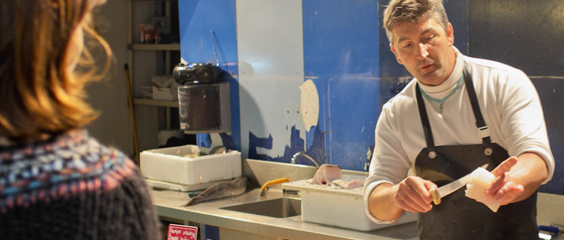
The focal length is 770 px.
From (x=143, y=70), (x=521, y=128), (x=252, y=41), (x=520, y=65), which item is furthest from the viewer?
(x=143, y=70)

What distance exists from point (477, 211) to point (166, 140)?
5265mm

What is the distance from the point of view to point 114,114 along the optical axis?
27.1ft

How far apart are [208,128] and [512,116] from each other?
335cm

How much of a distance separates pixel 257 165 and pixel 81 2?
4.87m

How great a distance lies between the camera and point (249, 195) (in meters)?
5.72

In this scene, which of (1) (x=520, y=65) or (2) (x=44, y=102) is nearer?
(2) (x=44, y=102)

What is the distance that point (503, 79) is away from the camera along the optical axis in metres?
3.23

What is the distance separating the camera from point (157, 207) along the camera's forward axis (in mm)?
5393

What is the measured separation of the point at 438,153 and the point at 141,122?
5676 millimetres

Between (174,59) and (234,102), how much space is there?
2313 mm

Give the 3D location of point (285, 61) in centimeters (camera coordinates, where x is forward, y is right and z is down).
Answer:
(573, 3, -43)

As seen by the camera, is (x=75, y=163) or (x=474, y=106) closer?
(x=75, y=163)

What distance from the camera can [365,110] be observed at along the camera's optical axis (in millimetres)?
5171

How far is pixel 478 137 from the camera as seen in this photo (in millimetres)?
3229

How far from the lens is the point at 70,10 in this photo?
1.12 m

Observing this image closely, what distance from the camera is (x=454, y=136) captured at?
3.29 metres

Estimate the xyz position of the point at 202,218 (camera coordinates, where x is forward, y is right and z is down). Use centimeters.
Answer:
(505, -51, 64)

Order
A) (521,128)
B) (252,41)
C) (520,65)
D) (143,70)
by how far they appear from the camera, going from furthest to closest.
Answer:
(143,70), (252,41), (520,65), (521,128)

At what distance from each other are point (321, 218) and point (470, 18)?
4.88 feet

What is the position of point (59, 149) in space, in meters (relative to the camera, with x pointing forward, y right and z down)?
(1.07, -0.29, 0.04)

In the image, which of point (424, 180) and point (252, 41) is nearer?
point (424, 180)

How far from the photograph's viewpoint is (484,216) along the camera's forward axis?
316 cm
